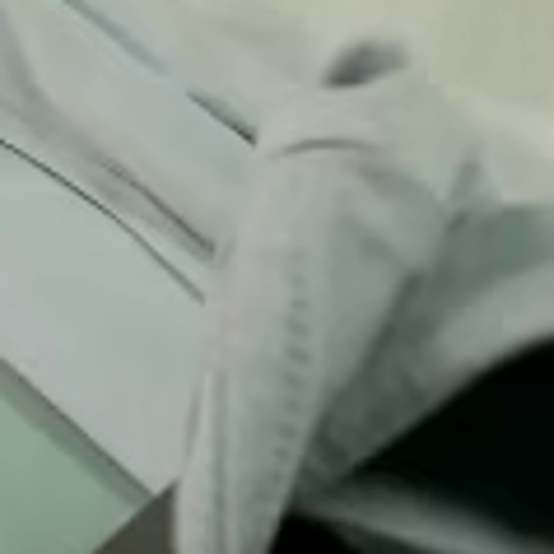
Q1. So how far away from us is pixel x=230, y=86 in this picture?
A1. 36.6 cm

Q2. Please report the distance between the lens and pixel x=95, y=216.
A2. 39.1 cm

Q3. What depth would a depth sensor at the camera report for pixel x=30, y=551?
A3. 39.1 cm

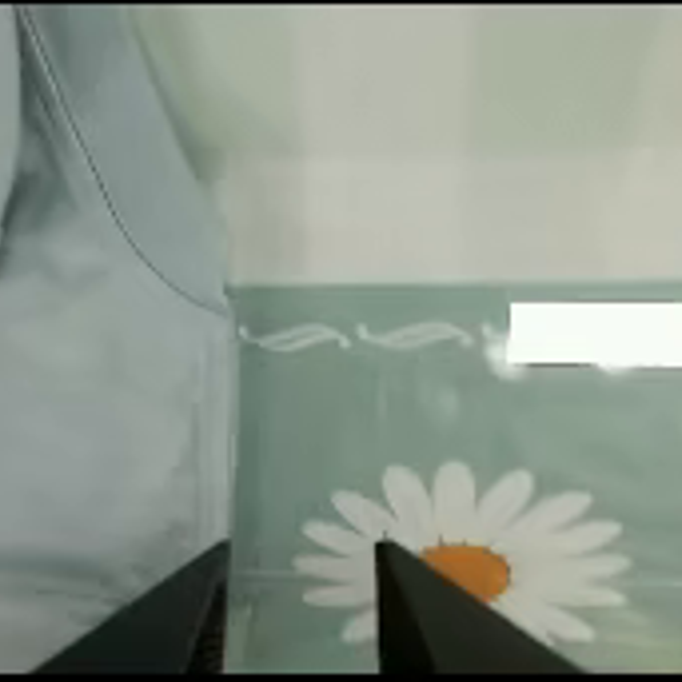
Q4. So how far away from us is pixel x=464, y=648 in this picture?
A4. 13.9 cm

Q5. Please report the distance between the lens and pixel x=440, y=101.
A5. 22.4 cm

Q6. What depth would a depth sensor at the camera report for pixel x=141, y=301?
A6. 26.8 cm

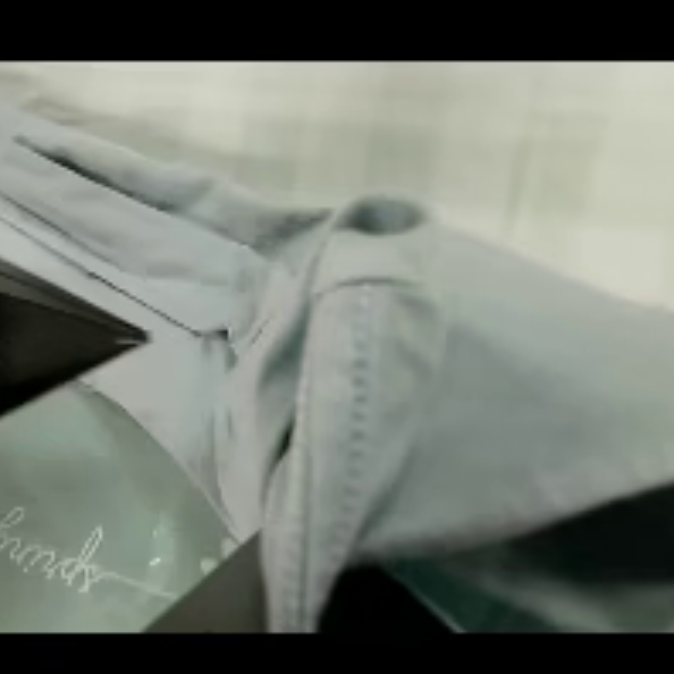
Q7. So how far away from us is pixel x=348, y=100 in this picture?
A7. 42.8 cm

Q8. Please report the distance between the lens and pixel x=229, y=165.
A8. 45.3 cm

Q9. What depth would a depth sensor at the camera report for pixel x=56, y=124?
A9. 50.1 cm

